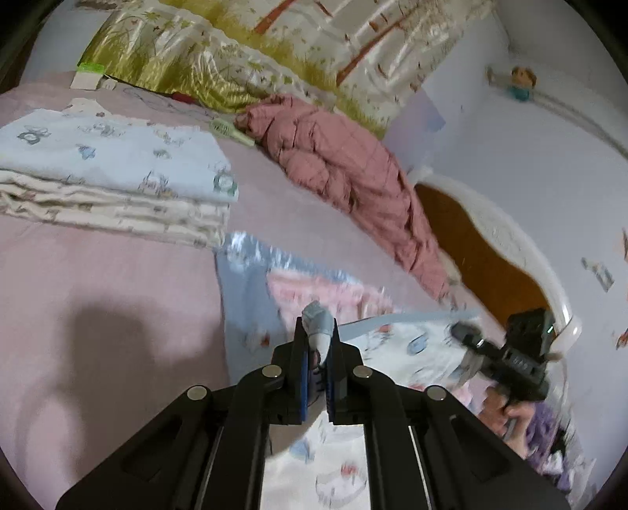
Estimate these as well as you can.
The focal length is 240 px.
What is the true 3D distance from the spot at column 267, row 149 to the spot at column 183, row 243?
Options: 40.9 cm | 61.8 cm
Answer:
61.8 cm
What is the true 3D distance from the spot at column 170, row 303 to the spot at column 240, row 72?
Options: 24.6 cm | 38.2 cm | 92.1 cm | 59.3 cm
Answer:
92.1 cm
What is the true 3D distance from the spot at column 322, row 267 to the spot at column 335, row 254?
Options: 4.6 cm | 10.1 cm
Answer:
10.1 cm
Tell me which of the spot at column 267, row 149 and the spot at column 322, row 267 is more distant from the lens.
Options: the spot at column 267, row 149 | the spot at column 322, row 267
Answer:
the spot at column 267, row 149
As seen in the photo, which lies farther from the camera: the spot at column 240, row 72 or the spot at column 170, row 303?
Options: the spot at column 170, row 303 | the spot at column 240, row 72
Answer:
the spot at column 240, row 72
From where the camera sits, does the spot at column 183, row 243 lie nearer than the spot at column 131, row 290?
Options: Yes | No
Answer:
No
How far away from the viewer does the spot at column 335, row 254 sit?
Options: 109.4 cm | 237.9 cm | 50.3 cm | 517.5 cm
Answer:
50.3 cm
